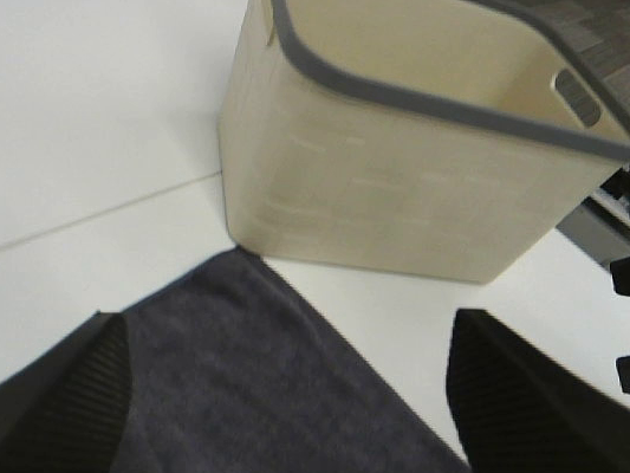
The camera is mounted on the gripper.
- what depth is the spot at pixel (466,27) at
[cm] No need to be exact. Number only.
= 62
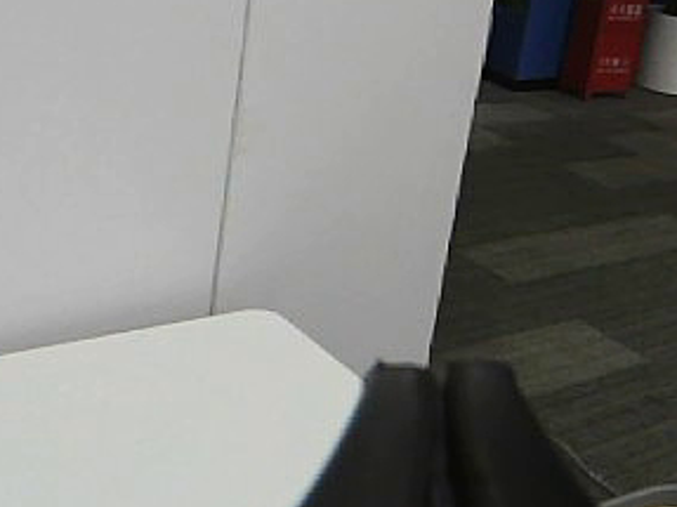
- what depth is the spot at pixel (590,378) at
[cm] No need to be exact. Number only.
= 288
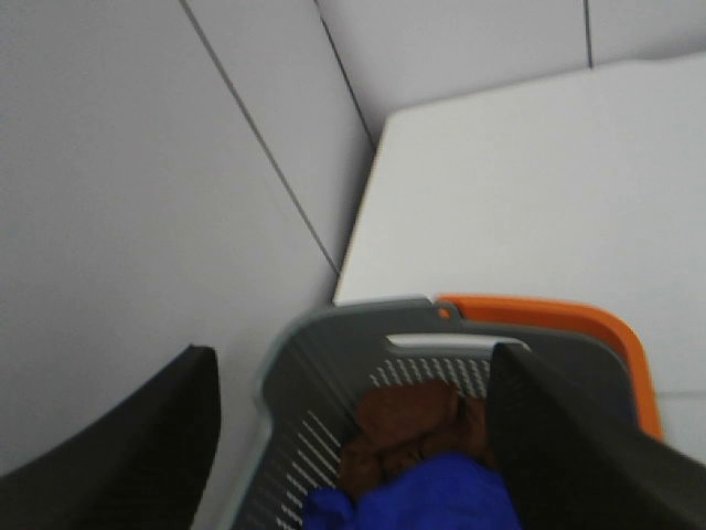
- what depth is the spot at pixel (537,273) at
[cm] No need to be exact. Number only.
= 63
